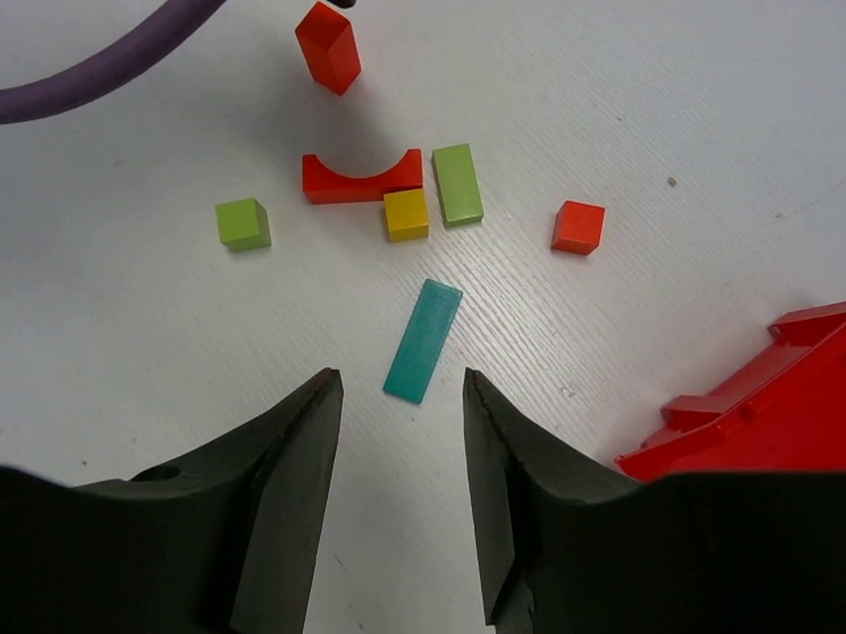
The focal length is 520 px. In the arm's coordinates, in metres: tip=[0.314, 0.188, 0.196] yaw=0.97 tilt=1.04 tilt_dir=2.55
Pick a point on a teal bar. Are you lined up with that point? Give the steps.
Teal bar: pixel (413, 369)
Where the gripper would land if lowered vertically: (417, 395)
Gap right in the image: about -0.003 m
Gap up in the image: about 0.016 m
Image right, in the arm's axes = (cos(yaw), sin(yaw)) = (cos(0.97), sin(0.97)) = (0.565, 0.825)
Image up, in the arm's axes = (-sin(yaw), cos(yaw)) = (-0.825, 0.565)
Move = gap right * image right + gap up * image up = -0.003 * (0.565, 0.825) + 0.016 * (-0.825, 0.565) = (-0.015, 0.007) m
Target = tip + move = (0.314, 0.188) + (-0.015, 0.007) = (0.299, 0.195) m
Distance to move = sqrt((-0.015)^2 + 0.007^2) = 0.017 m
Lined up (within 0.02 m)? 0.017 < 0.02, so yes
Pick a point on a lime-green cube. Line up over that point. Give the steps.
Lime-green cube: pixel (242, 218)
Where the gripper would land if lowered vertically: (417, 395)
Gap right in the image: about -0.109 m
Gap up in the image: about 0.107 m
Image right, in the arm's axes = (cos(yaw), sin(yaw)) = (cos(0.97), sin(0.97)) = (0.565, 0.825)
Image up, in the arm's axes = (-sin(yaw), cos(yaw)) = (-0.825, 0.565)
Move = gap right * image right + gap up * image up = -0.109 * (0.565, 0.825) + 0.107 * (-0.825, 0.565) = (-0.150, -0.029) m
Target = tip + move = (0.314, 0.188) + (-0.150, -0.029) = (0.164, 0.159) m
Distance to move = sqrt((-0.150)^2 + (-0.029)^2) = 0.153 m
Lined up already (within 0.02 m)? 0.153 >= 0.02, so no
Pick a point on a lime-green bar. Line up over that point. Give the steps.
Lime-green bar: pixel (454, 161)
Where the gripper would land if lowered vertically: (417, 395)
Gap right in the image: about 0.023 m
Gap up in the image: about 0.150 m
Image right, in the arm's axes = (cos(yaw), sin(yaw)) = (cos(0.97), sin(0.97)) = (0.565, 0.825)
Image up, in the arm's axes = (-sin(yaw), cos(yaw)) = (-0.825, 0.565)
Move = gap right * image right + gap up * image up = 0.023 * (0.565, 0.825) + 0.150 * (-0.825, 0.565) = (-0.111, 0.104) m
Target = tip + move = (0.314, 0.188) + (-0.111, 0.104) = (0.203, 0.292) m
Distance to move = sqrt((-0.111)^2 + 0.104^2) = 0.152 m
Lined up already (within 0.02 m)? 0.152 >= 0.02, so no
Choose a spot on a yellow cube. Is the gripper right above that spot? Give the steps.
Yellow cube: pixel (406, 214)
Where the gripper would land if lowered vertically: (417, 395)
Gap right in the image: about -0.008 m
Gap up in the image: about 0.110 m
Image right, in the arm's axes = (cos(yaw), sin(yaw)) = (cos(0.97), sin(0.97)) = (0.565, 0.825)
Image up, in the arm's axes = (-sin(yaw), cos(yaw)) = (-0.825, 0.565)
Move = gap right * image right + gap up * image up = -0.008 * (0.565, 0.825) + 0.110 * (-0.825, 0.565) = (-0.095, 0.056) m
Target = tip + move = (0.314, 0.188) + (-0.095, 0.056) = (0.219, 0.244) m
Distance to move = sqrt((-0.095)^2 + 0.056^2) = 0.110 m
Lined up (within 0.02 m)? 0.110 >= 0.02, so no
